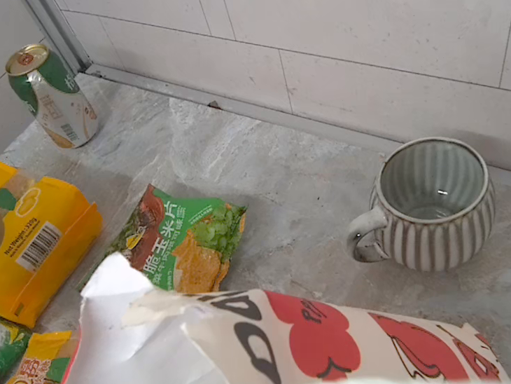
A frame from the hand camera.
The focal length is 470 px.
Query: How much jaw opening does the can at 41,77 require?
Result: 6.5 centimetres
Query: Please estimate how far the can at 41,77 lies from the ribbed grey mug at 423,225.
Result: 45.8 centimetres
